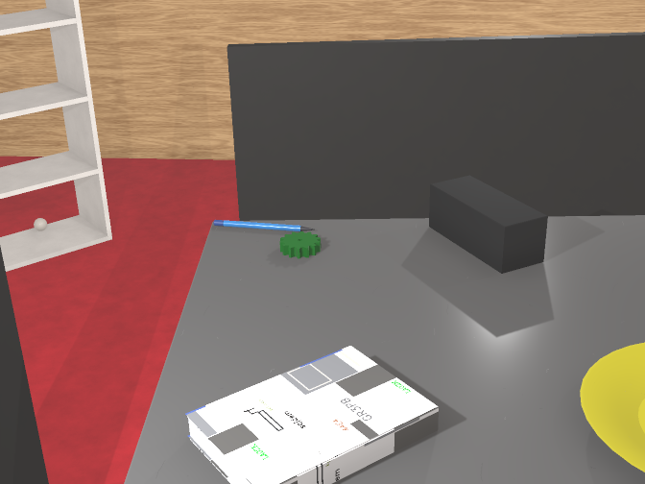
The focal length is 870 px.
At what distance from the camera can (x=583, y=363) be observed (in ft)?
2.79

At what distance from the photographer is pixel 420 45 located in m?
1.40

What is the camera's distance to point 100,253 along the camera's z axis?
106.65 inches

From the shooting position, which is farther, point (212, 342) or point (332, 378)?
point (212, 342)

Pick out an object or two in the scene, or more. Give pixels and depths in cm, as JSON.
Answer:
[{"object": "box", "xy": [488, 223], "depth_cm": 102.2}, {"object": "pen", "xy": [261, 226], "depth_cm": 114.6}, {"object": "gear", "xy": [299, 245], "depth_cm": 107.2}]

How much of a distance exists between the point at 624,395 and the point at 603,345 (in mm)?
98

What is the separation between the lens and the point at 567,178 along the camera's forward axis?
149.4 centimetres

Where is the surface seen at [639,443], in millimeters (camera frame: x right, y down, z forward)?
(261, 165, 727)

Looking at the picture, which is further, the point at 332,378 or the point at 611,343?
the point at 611,343

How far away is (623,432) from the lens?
0.74 meters

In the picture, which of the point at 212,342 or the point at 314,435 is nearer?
the point at 314,435

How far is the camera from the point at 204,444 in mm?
733

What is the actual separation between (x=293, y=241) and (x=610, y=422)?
0.46 m

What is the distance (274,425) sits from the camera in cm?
73.1

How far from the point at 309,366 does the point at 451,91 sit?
0.75 m

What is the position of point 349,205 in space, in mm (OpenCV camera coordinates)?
(48, -63, 1526)

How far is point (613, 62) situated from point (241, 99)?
60.3cm

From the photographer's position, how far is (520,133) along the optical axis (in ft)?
4.80
